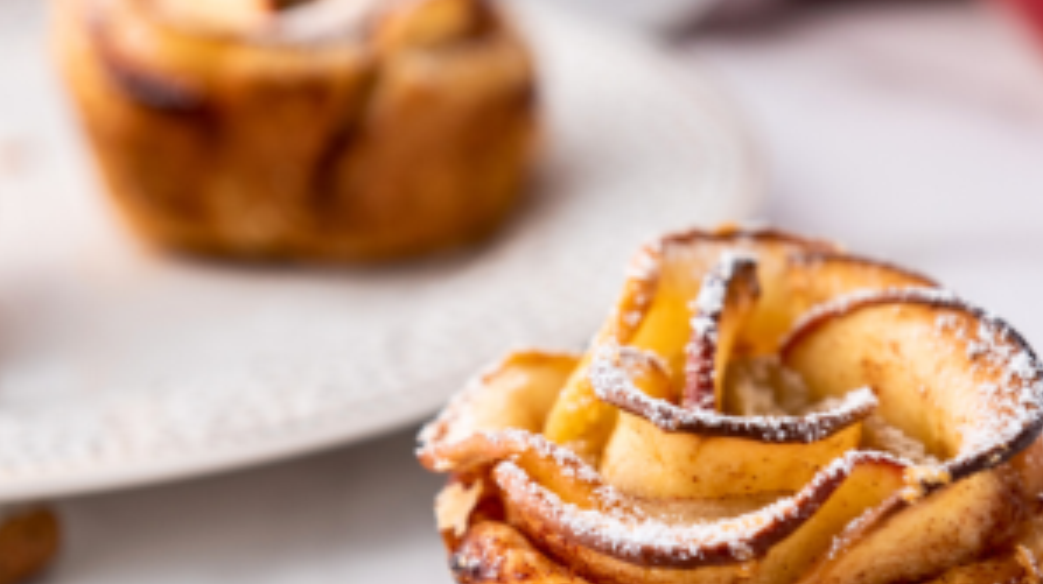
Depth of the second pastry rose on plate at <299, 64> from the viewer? Roughly 45.2 centimetres.
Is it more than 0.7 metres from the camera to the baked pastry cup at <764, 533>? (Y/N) N.
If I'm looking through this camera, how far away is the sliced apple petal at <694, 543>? Roughly 30.8 centimetres.
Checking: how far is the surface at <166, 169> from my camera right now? Roughly 46.1 centimetres.
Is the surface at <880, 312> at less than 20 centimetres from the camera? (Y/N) N.
